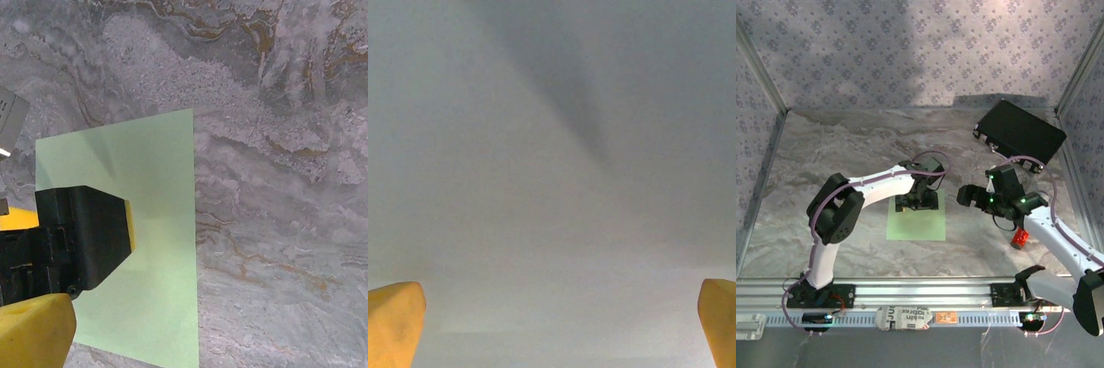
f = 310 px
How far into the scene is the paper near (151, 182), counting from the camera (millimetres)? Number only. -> 247
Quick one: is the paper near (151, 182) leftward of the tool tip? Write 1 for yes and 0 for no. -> 1
